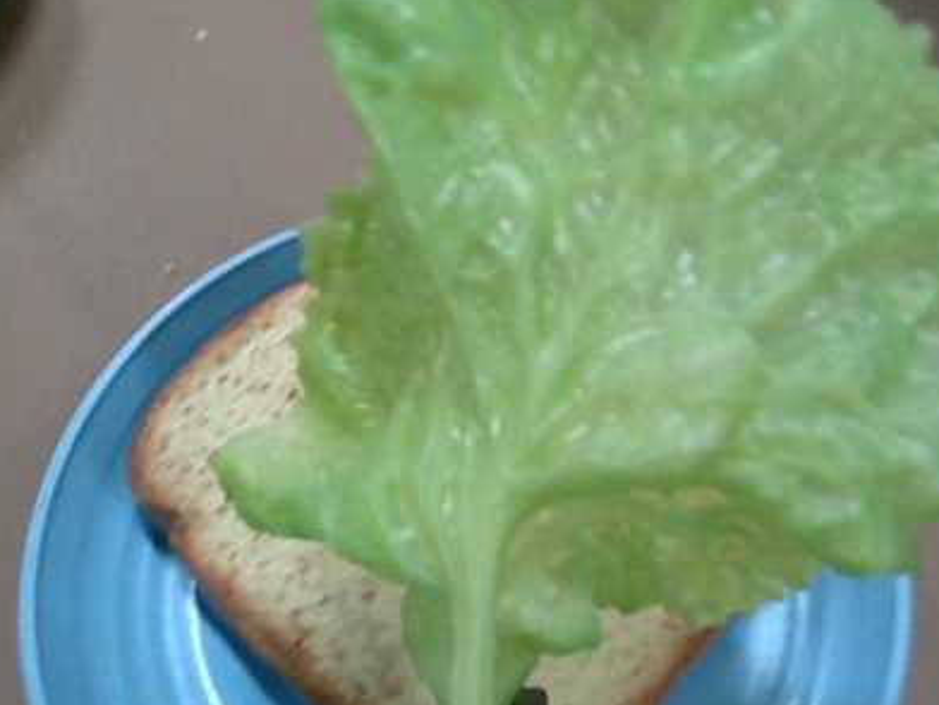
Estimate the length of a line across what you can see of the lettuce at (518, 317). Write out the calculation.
Physical size ≈ 10.8 cm
Endpoints: (246, 519), (911, 27)
Apparent size = sqrt((911 - 246)^2 + (519 - 27)^2) = 827 px
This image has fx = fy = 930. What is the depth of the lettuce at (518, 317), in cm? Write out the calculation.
Distance from the camera = focal length * physical size / apparent size = 930 * 10.8 / 827 = 12.1 cm
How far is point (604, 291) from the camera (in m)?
0.114
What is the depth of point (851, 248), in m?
0.117
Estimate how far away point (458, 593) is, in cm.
12.3
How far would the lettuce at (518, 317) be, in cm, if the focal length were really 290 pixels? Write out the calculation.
Distance from the camera = focal length * physical size / apparent size = 290 * 10.8 / 827 = 3.8 cm
